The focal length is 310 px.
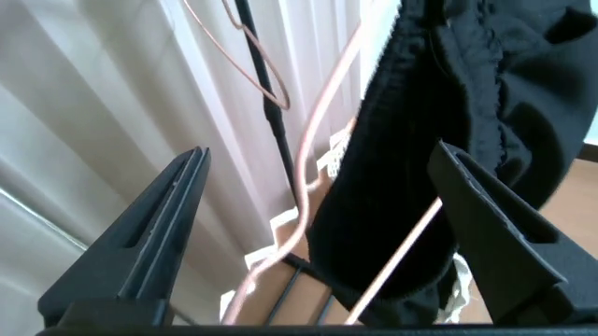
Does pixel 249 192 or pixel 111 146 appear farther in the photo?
pixel 249 192

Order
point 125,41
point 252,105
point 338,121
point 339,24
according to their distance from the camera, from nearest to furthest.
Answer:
1. point 125,41
2. point 252,105
3. point 339,24
4. point 338,121

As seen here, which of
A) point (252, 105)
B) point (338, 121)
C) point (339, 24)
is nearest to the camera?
point (252, 105)

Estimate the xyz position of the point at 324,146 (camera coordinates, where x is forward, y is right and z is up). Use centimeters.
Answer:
(146.5, 13.3, 11.2)

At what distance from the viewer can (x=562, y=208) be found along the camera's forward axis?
3.976 ft

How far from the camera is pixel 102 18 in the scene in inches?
19.80

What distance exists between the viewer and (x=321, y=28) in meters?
1.105

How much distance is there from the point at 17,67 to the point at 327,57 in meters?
0.984

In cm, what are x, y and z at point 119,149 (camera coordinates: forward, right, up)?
(61.5, -36.1, 4.0)

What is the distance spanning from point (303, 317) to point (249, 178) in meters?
0.542

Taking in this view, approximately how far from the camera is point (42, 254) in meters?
0.558

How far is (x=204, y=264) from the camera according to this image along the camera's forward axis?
0.981 m

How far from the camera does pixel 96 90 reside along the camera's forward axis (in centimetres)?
53.8

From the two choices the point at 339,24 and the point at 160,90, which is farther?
the point at 339,24

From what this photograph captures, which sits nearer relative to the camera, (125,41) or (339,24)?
(125,41)

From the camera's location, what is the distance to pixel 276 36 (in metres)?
0.901

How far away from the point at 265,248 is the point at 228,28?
87.0 cm

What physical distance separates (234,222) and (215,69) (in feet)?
1.724

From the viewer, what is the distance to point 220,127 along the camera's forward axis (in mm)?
832

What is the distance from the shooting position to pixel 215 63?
2.420 ft

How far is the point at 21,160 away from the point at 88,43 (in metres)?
0.217

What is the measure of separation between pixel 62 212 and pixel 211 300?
0.640 metres

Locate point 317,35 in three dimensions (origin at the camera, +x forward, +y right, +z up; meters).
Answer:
(1.090, 0.073, 0.483)
